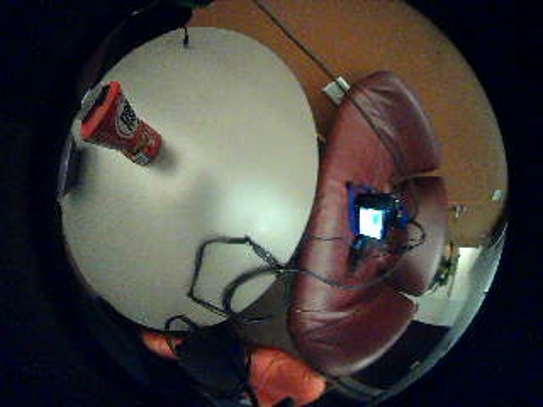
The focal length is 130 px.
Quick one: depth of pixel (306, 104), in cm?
roughly 28.7 cm
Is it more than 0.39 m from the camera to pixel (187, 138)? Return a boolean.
false
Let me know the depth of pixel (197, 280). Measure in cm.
roughly 18.9 cm
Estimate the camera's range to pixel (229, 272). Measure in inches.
roughly 8.5 in
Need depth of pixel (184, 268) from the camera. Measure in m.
roughly 0.181 m
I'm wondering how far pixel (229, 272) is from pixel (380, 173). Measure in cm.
roughly 55.3 cm
